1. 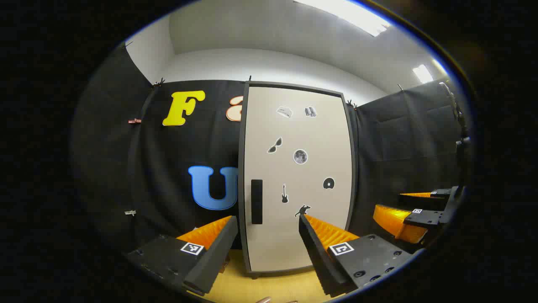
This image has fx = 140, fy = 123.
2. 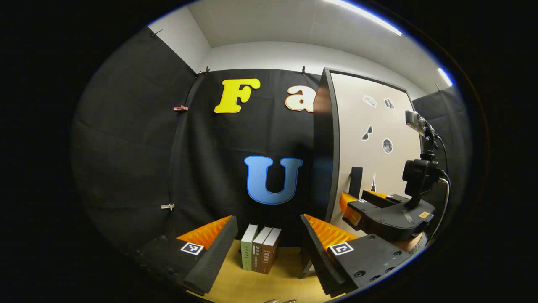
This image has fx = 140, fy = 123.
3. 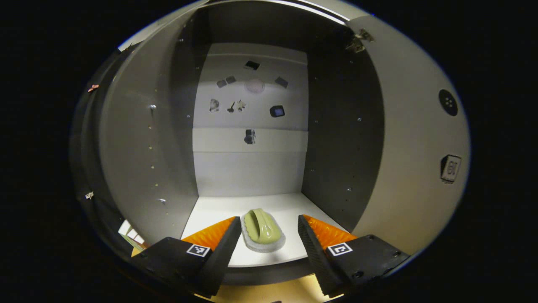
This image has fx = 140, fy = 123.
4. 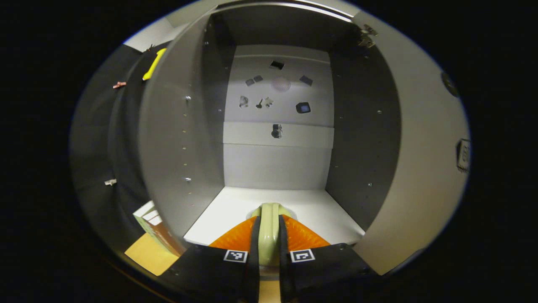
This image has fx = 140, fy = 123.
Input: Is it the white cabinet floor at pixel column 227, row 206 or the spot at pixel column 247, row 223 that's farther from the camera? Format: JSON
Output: {"result": "white cabinet floor at pixel column 227, row 206"}
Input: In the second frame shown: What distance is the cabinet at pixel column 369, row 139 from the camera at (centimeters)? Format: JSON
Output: {"result_cm": 29.5}
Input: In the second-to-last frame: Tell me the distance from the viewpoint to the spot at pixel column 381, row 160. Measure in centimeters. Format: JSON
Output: {"result_cm": 16.3}
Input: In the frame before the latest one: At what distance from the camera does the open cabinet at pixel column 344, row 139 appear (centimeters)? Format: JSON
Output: {"result_cm": 26.2}
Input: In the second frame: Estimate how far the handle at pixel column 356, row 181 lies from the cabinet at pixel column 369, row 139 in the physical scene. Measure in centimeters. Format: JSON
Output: {"result_cm": 14.4}
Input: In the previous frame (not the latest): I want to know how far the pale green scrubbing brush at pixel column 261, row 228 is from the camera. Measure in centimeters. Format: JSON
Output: {"result_cm": 20.8}
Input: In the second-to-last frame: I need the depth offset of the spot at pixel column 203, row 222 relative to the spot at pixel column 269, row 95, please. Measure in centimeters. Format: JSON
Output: {"result_cm": -12.1}
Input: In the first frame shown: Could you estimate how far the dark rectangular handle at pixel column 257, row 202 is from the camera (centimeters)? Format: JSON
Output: {"result_cm": 33.6}
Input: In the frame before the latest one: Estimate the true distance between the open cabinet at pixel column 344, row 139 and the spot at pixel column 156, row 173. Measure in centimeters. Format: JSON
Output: {"result_cm": 36.8}
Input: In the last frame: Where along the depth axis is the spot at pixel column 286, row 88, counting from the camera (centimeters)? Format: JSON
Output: {"result_cm": 38.5}
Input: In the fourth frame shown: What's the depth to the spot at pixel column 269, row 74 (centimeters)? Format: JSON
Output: {"result_cm": 37.8}
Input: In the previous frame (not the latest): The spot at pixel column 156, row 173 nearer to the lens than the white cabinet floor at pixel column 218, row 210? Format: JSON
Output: {"result": true}
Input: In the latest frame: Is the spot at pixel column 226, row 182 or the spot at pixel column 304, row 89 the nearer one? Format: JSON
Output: {"result": "spot at pixel column 304, row 89"}
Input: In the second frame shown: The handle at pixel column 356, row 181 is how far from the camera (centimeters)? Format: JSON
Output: {"result_cm": 26.6}
